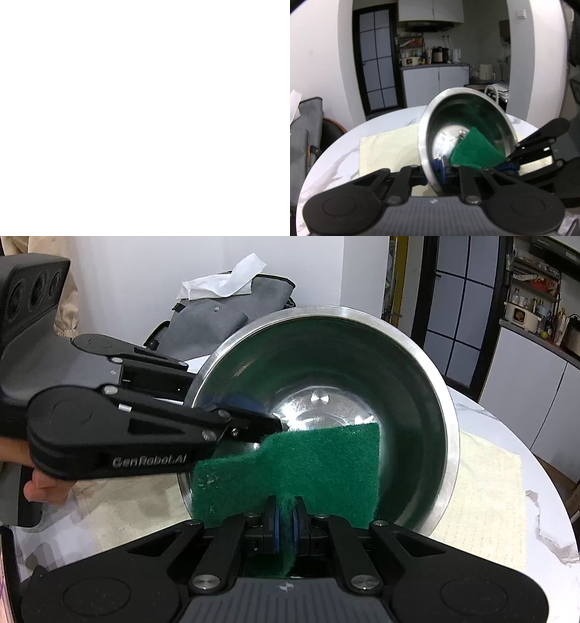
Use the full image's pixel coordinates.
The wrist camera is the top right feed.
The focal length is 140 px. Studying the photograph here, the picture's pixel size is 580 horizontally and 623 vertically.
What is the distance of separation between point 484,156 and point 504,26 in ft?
7.810

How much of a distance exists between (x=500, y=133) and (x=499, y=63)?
2194 millimetres

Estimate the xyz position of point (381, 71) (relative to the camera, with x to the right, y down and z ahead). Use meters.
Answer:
(-0.834, -0.930, 1.900)

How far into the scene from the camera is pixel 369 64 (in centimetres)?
177.3

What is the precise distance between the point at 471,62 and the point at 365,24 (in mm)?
1992

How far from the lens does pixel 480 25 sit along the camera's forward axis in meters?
1.875

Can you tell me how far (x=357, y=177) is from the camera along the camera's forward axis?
19.5 centimetres

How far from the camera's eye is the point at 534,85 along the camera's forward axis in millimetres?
770

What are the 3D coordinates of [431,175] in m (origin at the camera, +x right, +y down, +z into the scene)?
(-0.002, 0.038, 0.105)

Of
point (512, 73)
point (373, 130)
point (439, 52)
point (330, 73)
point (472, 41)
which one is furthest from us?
point (472, 41)

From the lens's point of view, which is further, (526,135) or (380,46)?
(380,46)

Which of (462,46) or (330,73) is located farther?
(462,46)

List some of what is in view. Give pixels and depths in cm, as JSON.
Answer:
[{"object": "counter", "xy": [344, 154], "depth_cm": 24.7}]

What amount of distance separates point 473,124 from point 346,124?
21.74 inches

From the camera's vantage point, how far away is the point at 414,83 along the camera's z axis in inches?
66.27

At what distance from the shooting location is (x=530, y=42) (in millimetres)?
642

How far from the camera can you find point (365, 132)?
32.4 cm

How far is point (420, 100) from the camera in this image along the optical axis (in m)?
1.824
